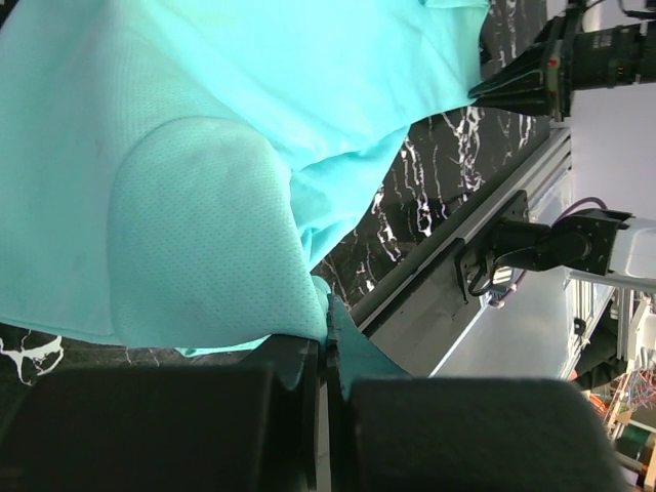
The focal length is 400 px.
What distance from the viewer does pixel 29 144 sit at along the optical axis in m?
0.17

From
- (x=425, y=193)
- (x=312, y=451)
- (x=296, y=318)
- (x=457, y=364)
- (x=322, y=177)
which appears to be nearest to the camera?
(x=312, y=451)

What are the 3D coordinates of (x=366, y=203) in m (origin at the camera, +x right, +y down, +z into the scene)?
(0.030, -0.038, 0.329)

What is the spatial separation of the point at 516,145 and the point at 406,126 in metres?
0.28

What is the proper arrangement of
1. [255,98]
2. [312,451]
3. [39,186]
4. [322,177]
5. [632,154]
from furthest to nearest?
[632,154], [322,177], [255,98], [39,186], [312,451]

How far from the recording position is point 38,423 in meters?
0.03

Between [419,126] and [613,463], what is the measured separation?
0.41m

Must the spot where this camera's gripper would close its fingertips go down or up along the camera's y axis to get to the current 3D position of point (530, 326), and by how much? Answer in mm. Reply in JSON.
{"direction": "down", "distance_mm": 117}

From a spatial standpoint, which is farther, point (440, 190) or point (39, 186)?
point (440, 190)

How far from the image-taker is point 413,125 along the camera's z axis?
15.86 inches

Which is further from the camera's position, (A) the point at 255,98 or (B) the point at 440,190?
(B) the point at 440,190

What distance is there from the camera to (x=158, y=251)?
0.12 metres

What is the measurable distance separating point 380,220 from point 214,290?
29.0cm

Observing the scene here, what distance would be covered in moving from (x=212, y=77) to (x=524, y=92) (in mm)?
346

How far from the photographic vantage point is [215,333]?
116 mm

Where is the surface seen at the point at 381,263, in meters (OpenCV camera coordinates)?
(0.052, 0.014, 0.401)

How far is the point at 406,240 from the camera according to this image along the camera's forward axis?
0.42m

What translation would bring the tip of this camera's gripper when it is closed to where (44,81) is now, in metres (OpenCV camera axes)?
(-0.125, -0.094, 0.026)

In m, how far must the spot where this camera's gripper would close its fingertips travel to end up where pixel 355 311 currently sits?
0.24

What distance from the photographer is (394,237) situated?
1.341ft

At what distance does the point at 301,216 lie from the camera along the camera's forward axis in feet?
0.97

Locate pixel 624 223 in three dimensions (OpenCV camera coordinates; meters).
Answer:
(0.317, -0.028, 0.424)

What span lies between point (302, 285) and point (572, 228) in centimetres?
44.9

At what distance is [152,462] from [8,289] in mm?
184

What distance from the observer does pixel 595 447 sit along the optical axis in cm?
3.0

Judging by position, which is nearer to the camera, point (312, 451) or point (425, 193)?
point (312, 451)

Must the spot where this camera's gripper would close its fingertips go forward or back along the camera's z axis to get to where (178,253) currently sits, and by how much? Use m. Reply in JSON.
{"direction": "back", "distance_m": 0.030}
